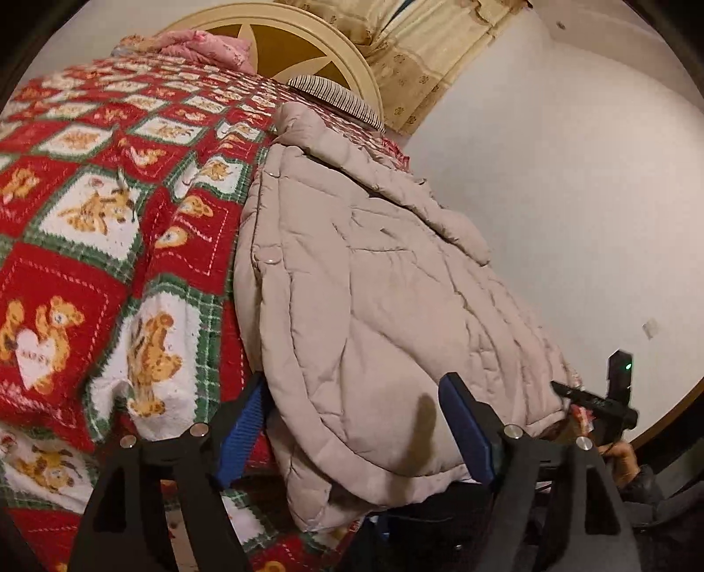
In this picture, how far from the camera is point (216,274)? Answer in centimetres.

approximately 14.3 centimetres

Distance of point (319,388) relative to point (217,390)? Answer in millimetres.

approximately 47 millimetres

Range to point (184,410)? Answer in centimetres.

approximately 9.4 centimetres

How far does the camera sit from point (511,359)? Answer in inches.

approximately 8.5 inches

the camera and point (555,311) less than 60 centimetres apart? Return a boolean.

false

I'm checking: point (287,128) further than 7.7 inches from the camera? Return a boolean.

true

